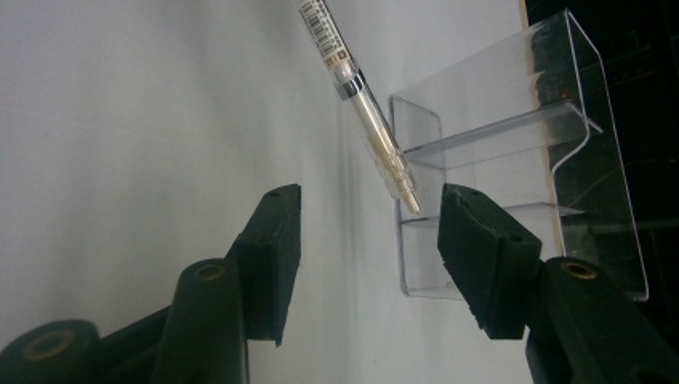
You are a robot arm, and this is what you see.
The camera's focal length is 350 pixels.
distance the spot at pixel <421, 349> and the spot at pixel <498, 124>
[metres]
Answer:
0.131 metres
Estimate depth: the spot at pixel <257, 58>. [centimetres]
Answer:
16.3 centimetres
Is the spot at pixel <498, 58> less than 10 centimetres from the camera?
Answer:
no
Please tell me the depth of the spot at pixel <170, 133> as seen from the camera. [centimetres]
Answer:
13.0 centimetres
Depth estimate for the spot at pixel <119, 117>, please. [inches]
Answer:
4.7 inches
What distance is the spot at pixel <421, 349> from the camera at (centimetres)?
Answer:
19.8 centimetres
